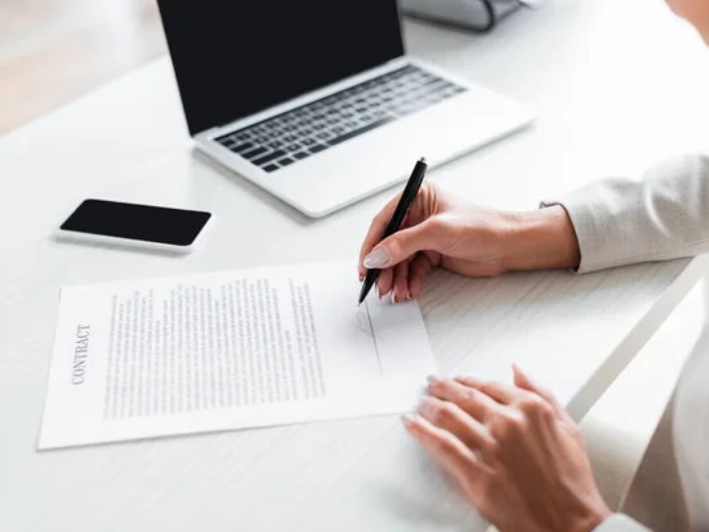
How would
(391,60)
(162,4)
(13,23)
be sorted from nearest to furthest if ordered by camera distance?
(162,4)
(391,60)
(13,23)

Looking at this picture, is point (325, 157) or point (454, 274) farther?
point (325, 157)

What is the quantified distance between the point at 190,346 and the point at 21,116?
2.13 m

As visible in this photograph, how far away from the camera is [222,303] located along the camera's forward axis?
2.77 feet

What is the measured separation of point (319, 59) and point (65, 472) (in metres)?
0.64

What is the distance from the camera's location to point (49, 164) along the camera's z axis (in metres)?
1.08

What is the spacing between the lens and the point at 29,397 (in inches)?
29.9

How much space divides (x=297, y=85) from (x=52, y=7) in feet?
8.43

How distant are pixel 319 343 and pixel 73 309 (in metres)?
0.24

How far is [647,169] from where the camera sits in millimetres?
937

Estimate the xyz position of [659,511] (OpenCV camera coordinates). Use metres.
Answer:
(0.27, 0.22, 0.81)

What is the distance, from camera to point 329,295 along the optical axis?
2.81ft

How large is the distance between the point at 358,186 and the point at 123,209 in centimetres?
26

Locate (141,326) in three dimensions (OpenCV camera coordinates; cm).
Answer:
(-19, 5, 82)

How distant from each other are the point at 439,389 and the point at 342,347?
10 cm

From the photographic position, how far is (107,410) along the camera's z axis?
74 cm

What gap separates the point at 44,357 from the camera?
80 cm

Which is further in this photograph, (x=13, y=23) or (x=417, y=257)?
(x=13, y=23)

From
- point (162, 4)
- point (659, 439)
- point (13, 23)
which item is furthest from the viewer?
point (13, 23)

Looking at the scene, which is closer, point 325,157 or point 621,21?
point 325,157

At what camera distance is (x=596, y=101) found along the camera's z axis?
45.6 inches

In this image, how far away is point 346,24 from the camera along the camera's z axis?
1160mm

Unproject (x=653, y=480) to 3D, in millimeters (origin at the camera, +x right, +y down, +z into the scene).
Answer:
(263, 188, 805)
